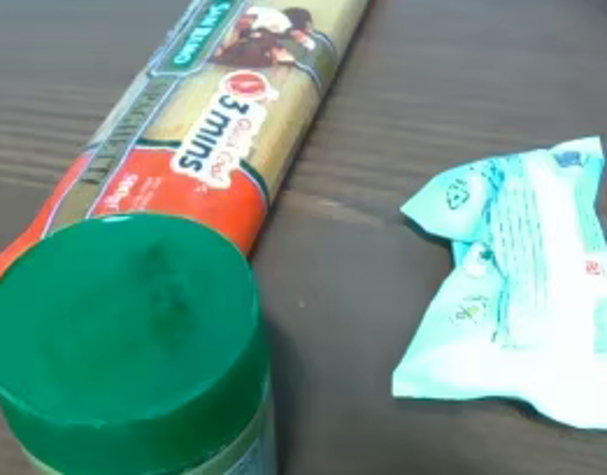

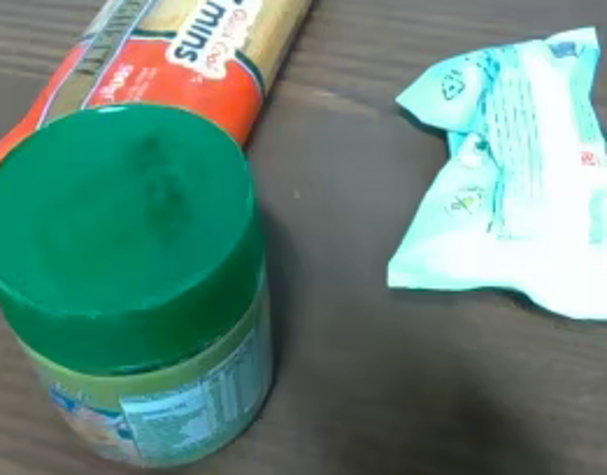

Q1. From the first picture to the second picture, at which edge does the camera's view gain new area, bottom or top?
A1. Bottom

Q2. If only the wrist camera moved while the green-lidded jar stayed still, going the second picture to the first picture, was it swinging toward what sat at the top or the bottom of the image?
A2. The top

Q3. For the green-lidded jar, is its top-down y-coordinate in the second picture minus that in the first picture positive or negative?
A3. Negative

